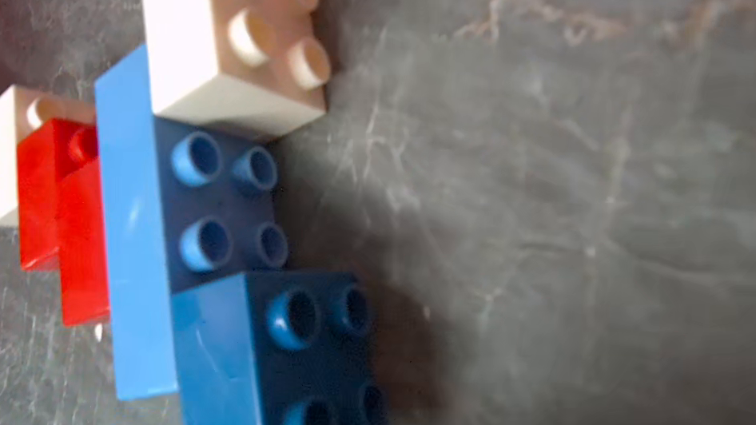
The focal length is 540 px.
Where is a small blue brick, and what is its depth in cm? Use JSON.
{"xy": [273, 383], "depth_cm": 8.5}
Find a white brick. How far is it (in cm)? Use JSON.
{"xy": [224, 24], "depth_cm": 9.8}
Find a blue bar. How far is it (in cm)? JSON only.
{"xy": [132, 224], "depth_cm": 10.5}
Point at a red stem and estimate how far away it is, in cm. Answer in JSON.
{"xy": [58, 208], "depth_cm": 12.7}
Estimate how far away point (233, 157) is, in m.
0.115
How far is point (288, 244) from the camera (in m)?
0.122
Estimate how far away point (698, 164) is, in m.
0.076
